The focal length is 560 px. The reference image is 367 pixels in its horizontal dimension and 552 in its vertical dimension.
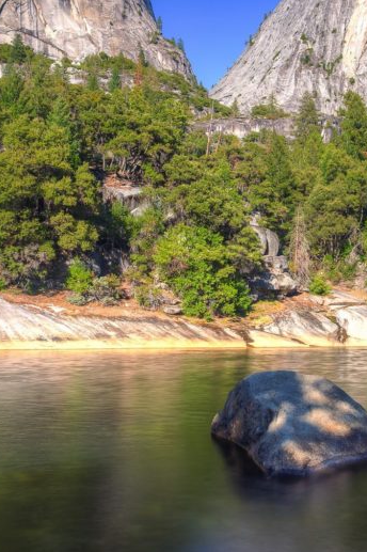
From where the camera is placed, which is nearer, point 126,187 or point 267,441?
point 267,441

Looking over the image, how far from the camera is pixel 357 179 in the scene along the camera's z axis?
5102 cm

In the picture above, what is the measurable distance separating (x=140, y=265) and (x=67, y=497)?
32.0 m

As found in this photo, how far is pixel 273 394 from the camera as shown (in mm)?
12577

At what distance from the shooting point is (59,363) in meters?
27.8

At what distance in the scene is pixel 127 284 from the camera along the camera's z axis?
4249cm

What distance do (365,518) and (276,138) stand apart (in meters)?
60.8

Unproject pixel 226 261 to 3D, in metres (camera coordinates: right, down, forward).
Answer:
(3.02, -1.03, 38.45)

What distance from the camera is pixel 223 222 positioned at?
39467 mm

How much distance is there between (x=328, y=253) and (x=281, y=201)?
6954 mm

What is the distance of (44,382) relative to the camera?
886 inches

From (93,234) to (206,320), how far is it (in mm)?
10310

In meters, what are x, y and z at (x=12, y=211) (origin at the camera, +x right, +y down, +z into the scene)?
(-11.36, -4.27, 38.63)

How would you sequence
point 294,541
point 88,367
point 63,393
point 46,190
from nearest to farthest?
1. point 294,541
2. point 63,393
3. point 88,367
4. point 46,190

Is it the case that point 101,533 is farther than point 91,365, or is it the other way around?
point 91,365

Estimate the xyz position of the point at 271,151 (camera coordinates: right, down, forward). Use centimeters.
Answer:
(988, -1392, 6212)

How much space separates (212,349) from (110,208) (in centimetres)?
1809

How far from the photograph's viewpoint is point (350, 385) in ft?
68.7

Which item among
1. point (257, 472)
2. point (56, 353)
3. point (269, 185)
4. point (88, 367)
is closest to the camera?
point (257, 472)

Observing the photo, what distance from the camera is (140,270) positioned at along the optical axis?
138ft

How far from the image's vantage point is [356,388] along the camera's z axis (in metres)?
20.5

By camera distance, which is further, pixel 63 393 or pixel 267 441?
pixel 63 393

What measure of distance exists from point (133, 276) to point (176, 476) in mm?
31208
